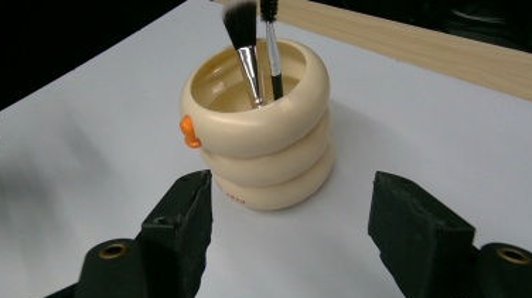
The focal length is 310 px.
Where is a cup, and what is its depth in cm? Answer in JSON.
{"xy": [265, 144], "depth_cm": 18.6}
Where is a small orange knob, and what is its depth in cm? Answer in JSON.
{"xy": [191, 141], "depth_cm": 19.9}
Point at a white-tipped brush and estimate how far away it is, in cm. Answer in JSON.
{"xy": [239, 21], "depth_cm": 20.8}
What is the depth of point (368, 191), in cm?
24.0
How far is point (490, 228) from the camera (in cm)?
20.2
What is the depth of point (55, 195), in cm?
32.5
